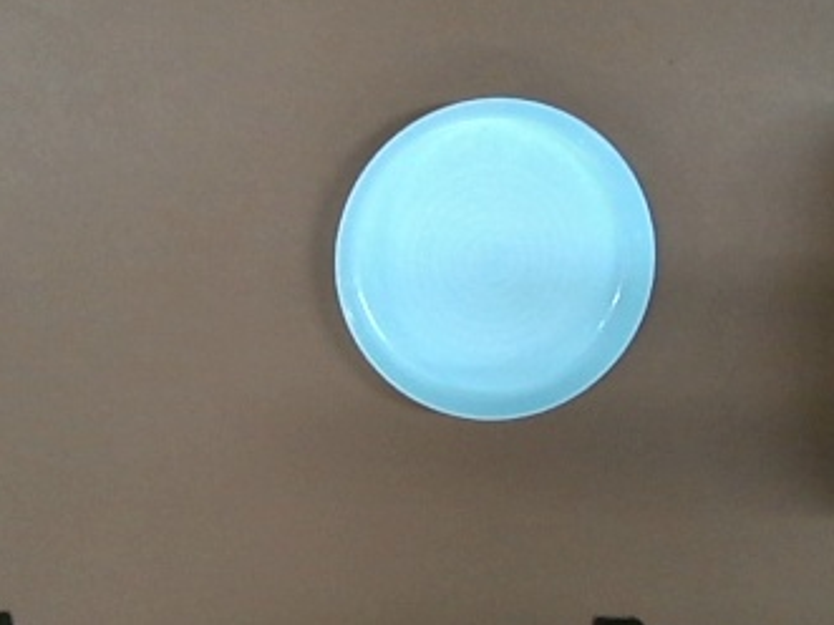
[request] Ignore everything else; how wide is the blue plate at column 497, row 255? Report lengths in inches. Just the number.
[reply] 7.3
